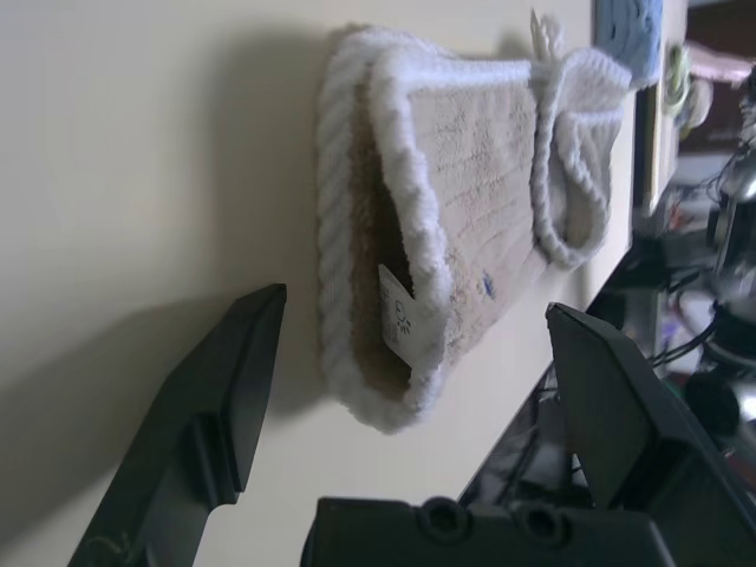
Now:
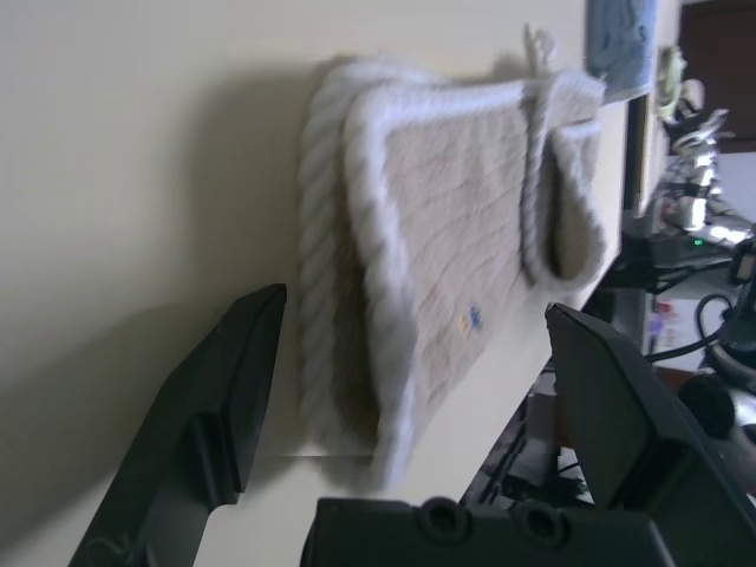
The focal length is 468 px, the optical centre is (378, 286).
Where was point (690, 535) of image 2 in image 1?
on the gripper
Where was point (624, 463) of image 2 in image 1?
on the gripper
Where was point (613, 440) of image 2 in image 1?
on the gripper
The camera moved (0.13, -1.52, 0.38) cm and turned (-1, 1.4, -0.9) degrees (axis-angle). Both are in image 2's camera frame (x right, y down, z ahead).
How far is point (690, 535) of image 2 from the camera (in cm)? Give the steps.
In image 1: it moves with the camera, so can't triangulate
Estimated depth ≈ 7.4 cm
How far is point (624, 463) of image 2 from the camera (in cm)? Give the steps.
In image 1: it moves with the camera, so can't triangulate
Estimated depth ≈ 8.5 cm
